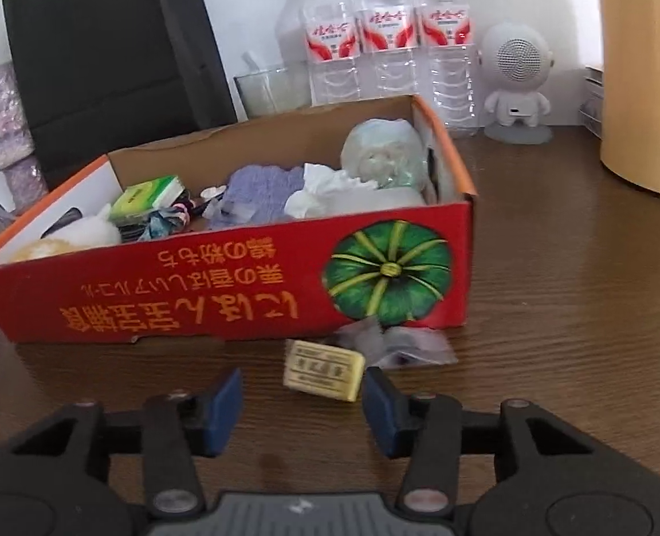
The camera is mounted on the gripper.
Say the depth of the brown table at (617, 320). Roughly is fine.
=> 187 millimeters
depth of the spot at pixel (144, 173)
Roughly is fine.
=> 411 millimeters
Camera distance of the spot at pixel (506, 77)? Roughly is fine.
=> 394 millimeters
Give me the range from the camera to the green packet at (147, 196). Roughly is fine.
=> 345 millimeters
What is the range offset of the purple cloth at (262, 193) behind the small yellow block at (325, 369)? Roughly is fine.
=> 191 millimeters
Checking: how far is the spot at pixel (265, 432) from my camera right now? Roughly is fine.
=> 175 millimeters
